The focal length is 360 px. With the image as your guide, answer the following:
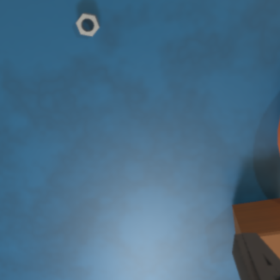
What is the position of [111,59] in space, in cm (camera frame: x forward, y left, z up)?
(18.2, 1.5, 4.1)

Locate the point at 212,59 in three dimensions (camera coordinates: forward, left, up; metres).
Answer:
(0.181, -0.036, 0.040)

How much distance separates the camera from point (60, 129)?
20.1 cm

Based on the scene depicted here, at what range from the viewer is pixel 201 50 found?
179 mm

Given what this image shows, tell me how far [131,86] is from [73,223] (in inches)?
3.85

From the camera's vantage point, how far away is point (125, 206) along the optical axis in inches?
8.79

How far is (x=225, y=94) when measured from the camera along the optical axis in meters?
0.189

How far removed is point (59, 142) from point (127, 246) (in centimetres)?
8.3

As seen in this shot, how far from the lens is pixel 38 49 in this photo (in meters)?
0.181

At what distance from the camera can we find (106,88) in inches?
7.45

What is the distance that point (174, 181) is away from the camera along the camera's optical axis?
0.703 feet

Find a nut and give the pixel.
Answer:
[83,29]

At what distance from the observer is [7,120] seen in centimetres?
19.9

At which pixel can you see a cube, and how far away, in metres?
(270, 228), 0.196 metres
